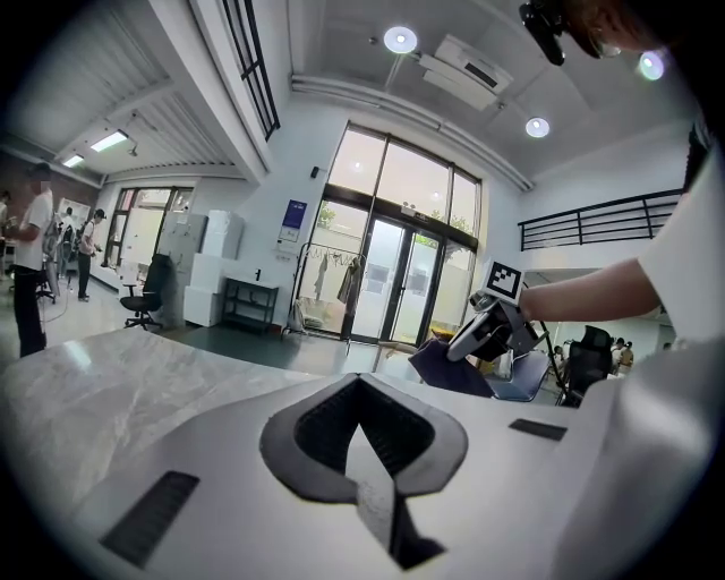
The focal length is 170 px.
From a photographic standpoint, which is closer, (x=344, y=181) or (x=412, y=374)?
(x=412, y=374)

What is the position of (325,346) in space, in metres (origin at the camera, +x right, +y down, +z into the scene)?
(-0.480, 0.815, 2.494)

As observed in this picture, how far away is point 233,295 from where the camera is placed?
226.5 cm

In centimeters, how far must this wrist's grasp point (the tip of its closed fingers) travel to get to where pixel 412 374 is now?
239.0

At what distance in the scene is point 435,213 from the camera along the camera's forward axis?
10.037 ft

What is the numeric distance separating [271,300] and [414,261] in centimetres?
252.7

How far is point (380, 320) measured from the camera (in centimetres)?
304.2

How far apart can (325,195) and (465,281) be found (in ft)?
10.593

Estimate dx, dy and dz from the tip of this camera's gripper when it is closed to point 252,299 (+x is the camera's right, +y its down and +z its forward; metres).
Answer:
(-1.534, 0.055, 2.145)

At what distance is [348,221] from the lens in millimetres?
2856

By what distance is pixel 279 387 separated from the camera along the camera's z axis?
0.371 metres

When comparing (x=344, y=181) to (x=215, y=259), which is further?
(x=344, y=181)

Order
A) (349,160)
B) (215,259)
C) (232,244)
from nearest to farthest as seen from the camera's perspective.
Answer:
(215,259) → (232,244) → (349,160)

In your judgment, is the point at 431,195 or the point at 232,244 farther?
the point at 431,195

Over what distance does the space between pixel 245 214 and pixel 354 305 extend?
2.221 m

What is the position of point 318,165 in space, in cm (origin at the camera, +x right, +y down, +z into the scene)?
(-63.8, -208.8, 242.2)

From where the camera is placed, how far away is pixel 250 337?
206.3 cm

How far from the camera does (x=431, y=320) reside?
3199 millimetres

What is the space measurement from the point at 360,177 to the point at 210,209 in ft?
8.829

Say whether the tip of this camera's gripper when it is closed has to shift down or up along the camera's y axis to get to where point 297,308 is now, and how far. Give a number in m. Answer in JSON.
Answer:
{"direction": "down", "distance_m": 0.188}

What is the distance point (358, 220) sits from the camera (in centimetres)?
288.1

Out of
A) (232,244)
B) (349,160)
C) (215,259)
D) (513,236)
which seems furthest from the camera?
(513,236)

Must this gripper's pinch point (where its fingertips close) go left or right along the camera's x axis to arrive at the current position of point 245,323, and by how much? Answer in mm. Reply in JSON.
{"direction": "left", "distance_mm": 1580}

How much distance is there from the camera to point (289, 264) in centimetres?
245.7

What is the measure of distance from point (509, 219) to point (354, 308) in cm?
416.5

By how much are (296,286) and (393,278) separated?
1.673 metres

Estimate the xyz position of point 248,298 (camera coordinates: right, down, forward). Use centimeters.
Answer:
(-160.6, 9.4, 228.5)
